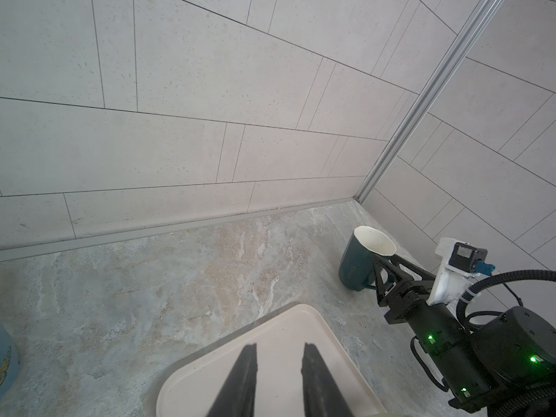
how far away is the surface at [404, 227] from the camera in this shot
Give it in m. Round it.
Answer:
I'd say 0.76m.
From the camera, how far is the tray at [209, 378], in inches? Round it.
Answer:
12in or so.
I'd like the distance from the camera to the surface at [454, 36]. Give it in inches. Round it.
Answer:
Depth: 23in.
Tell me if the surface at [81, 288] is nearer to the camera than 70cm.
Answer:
Yes
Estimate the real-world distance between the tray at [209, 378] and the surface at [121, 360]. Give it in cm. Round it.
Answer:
I get 11cm.
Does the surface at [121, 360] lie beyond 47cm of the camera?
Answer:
No
